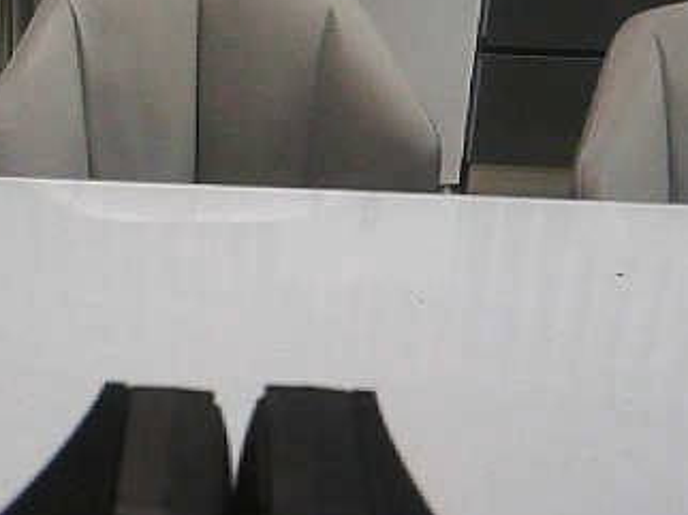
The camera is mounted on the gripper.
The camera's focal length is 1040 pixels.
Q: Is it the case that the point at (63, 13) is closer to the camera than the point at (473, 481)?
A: no
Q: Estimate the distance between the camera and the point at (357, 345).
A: 62 cm
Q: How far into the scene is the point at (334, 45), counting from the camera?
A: 114 cm
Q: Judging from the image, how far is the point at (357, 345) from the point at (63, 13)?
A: 64 cm
